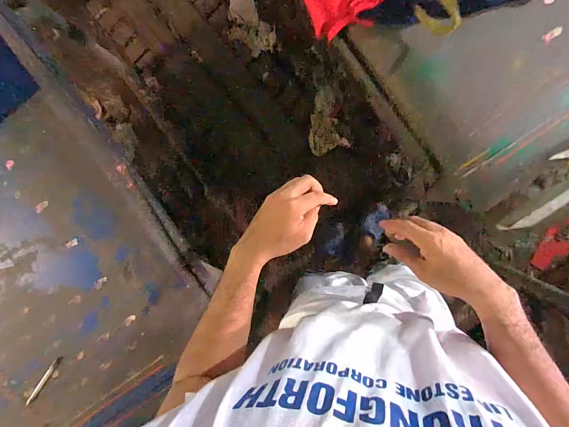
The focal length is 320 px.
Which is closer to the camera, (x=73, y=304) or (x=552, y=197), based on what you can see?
(x=552, y=197)

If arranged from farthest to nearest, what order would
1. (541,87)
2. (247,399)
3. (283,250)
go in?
(541,87) → (283,250) → (247,399)

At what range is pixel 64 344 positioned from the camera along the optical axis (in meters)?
0.692

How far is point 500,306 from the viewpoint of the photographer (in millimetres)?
390

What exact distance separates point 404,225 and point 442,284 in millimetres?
94

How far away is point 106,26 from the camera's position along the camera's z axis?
1.537 meters

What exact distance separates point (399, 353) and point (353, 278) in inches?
16.01

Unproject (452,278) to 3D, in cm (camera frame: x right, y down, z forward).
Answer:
(22.2, 8.5, 41.7)

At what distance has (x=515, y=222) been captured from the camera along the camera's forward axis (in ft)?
1.671

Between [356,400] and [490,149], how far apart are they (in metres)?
0.451

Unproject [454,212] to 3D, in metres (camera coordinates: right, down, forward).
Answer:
(0.304, -0.001, 0.563)

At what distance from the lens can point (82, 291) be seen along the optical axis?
69.0 centimetres

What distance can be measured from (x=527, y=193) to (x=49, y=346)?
38.72 inches

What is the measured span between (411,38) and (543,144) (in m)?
0.271

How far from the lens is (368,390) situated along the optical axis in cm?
29.6

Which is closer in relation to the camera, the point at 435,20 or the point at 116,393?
the point at 435,20

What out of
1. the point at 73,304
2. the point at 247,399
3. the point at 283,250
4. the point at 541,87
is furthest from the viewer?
the point at 73,304

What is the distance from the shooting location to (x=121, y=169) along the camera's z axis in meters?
0.701

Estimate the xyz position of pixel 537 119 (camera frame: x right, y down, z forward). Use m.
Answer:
(0.406, -0.151, 0.507)

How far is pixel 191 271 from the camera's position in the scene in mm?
707

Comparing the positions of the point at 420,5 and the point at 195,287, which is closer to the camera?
the point at 420,5

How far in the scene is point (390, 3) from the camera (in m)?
0.493

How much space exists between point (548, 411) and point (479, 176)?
0.334m
